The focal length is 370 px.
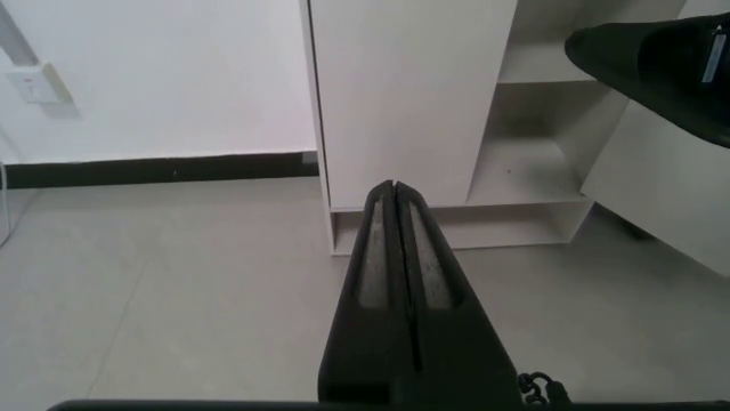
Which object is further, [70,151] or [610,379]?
[70,151]

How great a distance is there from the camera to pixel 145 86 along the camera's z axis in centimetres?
69.1

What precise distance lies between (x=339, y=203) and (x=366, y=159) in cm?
9.6

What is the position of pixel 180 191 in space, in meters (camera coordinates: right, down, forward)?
(-0.397, -0.043, 0.814)

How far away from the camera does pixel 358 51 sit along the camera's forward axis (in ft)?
1.419

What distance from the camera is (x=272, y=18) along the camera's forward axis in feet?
2.065

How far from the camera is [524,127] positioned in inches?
28.89

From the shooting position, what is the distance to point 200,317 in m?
0.618

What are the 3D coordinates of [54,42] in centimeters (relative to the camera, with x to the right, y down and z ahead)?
(-52.5, -28.7, 63.3)

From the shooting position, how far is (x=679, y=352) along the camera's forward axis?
1.894ft

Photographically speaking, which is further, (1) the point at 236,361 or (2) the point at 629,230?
(2) the point at 629,230

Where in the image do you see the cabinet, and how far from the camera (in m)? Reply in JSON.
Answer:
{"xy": [398, 93], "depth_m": 0.472}

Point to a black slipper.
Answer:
[660, 63]

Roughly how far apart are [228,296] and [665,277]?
0.788m

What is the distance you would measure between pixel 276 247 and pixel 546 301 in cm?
49.8

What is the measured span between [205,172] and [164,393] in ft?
1.489

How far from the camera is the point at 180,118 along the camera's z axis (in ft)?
2.423

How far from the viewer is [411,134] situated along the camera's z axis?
20.28 inches
